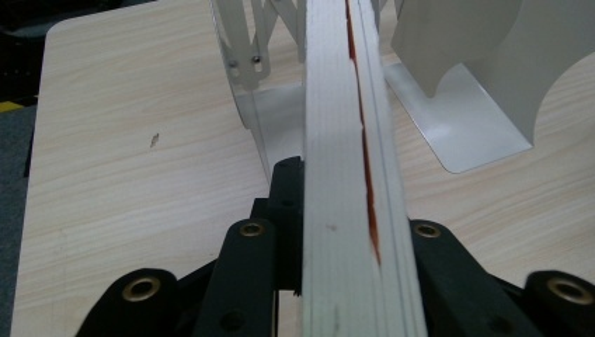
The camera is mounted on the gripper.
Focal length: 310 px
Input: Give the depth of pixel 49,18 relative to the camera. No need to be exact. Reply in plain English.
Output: In this image, the depth of pixel 49,18 is roughly 128 cm.
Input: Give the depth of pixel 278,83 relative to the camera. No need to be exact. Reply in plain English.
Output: In this image, the depth of pixel 278,83 is roughly 31 cm.
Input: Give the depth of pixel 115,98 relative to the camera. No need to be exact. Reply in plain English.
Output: In this image, the depth of pixel 115,98 is roughly 31 cm.
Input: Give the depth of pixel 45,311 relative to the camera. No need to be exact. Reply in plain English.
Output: In this image, the depth of pixel 45,311 is roughly 21 cm.
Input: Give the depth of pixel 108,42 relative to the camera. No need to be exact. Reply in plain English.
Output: In this image, the depth of pixel 108,42 is roughly 35 cm.
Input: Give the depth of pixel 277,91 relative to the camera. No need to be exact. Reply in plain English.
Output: In this image, the depth of pixel 277,91 is roughly 31 cm.
